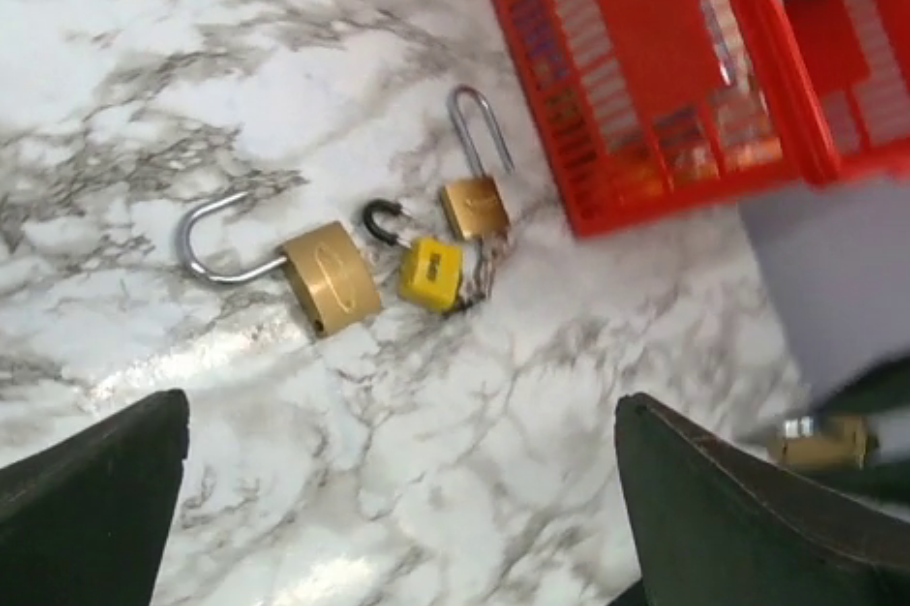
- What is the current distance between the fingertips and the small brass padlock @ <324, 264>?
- about 35.5 centimeters
